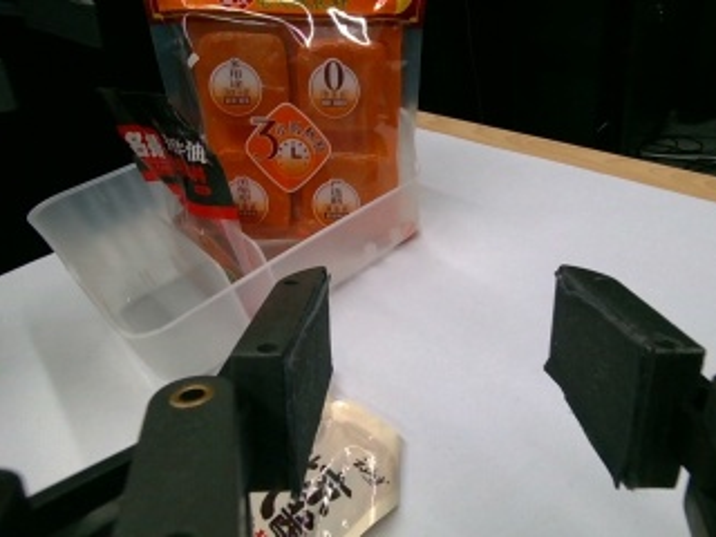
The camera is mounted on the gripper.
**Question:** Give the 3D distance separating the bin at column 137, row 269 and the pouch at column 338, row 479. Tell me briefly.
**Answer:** 249 mm

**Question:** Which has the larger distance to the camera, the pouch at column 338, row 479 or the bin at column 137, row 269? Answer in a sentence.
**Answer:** I'd go with the bin.

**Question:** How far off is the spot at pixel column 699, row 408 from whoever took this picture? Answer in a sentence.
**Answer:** It's roughly 67 mm from the lens.

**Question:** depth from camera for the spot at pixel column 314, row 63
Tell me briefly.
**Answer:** 327 mm from the camera.

